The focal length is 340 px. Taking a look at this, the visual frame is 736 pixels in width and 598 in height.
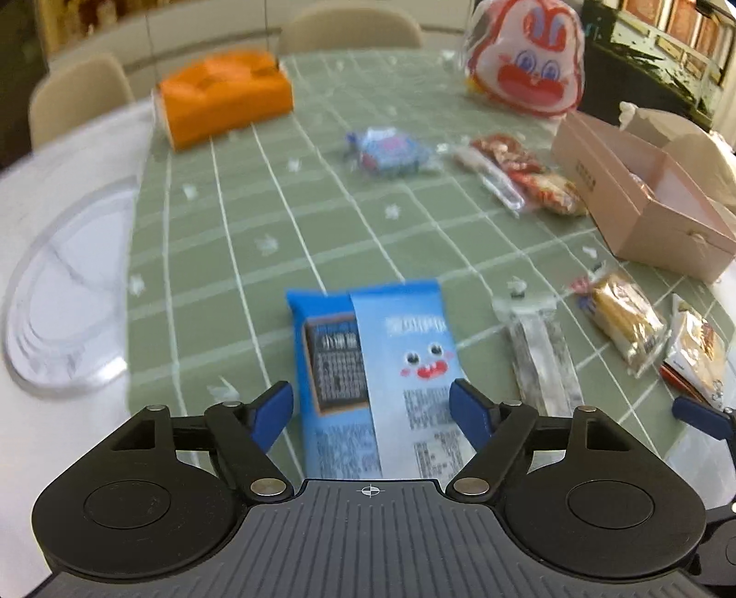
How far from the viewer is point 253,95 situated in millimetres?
321

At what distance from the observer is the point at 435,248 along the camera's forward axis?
0.789ft

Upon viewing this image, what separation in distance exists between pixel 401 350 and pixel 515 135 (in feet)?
1.213

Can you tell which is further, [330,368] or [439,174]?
[439,174]

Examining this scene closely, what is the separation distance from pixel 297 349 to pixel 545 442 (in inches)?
4.87

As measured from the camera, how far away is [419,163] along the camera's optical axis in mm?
298

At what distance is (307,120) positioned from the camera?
0.358 meters

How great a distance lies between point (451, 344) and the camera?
0.174m

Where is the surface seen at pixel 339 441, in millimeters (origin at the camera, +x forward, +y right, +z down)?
(144, -13, 61)

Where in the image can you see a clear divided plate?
(69, 299)

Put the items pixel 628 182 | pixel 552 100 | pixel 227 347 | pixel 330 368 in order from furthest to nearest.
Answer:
pixel 552 100 > pixel 628 182 > pixel 227 347 > pixel 330 368

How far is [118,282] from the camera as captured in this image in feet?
0.676

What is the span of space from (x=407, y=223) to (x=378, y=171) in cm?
6.9

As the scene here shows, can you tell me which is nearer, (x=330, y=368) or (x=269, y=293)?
(x=330, y=368)

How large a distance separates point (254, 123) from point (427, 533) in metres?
0.419

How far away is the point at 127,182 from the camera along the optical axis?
285mm

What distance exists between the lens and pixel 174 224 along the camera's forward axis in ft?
0.793

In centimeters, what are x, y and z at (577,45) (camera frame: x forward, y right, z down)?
(34.6, 32.6, -40.4)
